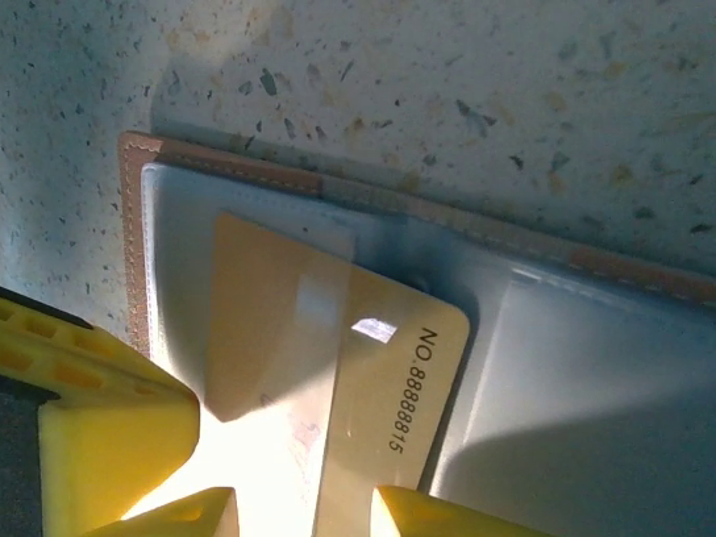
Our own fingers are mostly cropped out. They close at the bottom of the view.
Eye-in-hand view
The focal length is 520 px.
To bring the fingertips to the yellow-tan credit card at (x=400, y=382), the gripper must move 0.02 m right, 0.02 m up and 0.01 m forward.
